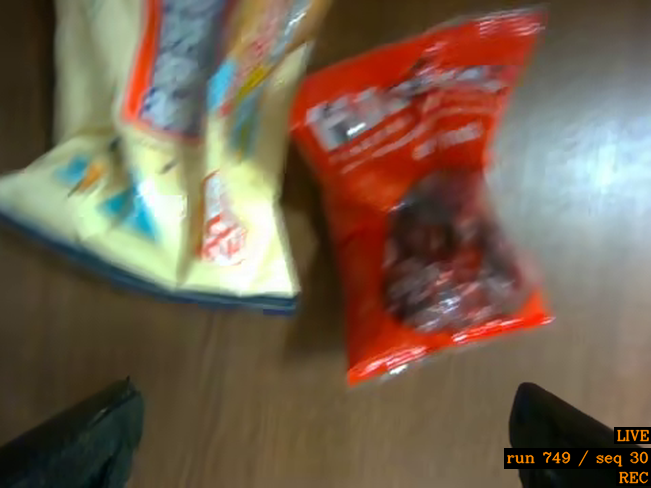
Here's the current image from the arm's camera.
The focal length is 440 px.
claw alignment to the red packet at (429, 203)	right 4 cm, then up 1 cm
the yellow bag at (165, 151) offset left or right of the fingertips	left 6 cm
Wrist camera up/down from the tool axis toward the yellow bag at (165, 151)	up
